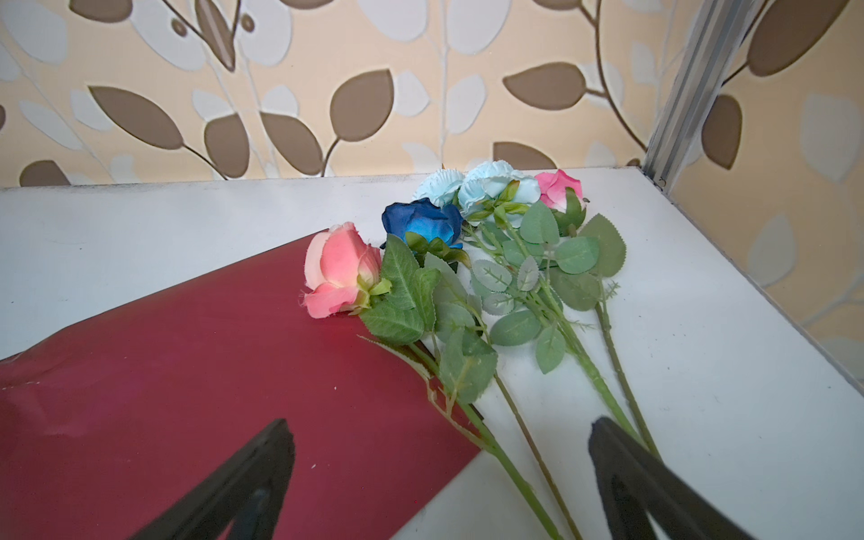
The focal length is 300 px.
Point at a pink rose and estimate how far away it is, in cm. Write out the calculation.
Pixel: (343, 263)
Edge pixels: (341, 310), (344, 224)
Size in the image = √((344 − 341)² + (310 − 224)²) = 86 px
Physical size ≈ 6.4 cm
Depth = focal length × physical size ÷ size in the image = 300 × 6.4 ÷ 86 = 22.3 cm
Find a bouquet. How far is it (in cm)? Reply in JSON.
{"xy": [544, 259], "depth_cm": 26.4}
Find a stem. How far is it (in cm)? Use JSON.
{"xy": [559, 499], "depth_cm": 15.5}
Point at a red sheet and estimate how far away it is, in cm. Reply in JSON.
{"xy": [142, 394], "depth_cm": 20.7}
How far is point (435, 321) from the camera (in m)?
0.210
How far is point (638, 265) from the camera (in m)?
0.280
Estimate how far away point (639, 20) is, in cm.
36.4
